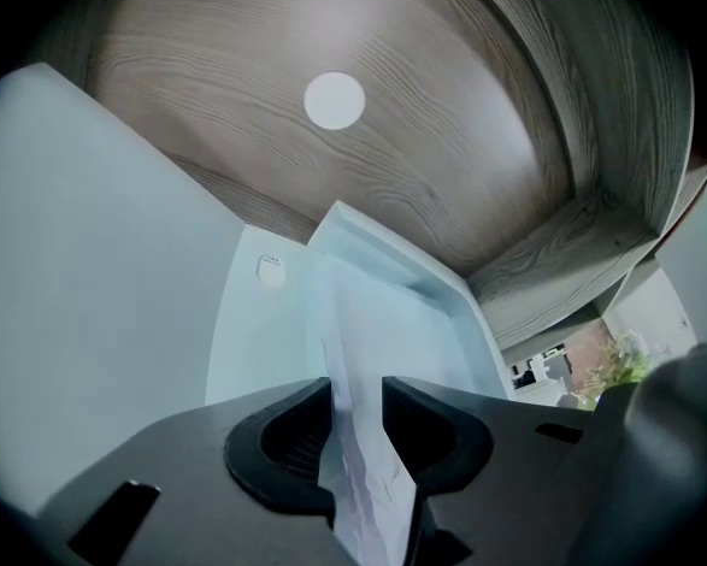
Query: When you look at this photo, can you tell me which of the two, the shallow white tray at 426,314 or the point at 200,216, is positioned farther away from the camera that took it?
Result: the shallow white tray at 426,314
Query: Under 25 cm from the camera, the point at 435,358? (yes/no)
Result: yes
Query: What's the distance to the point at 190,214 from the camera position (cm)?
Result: 9.3 cm
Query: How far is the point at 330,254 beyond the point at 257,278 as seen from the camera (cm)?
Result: 4.6 cm
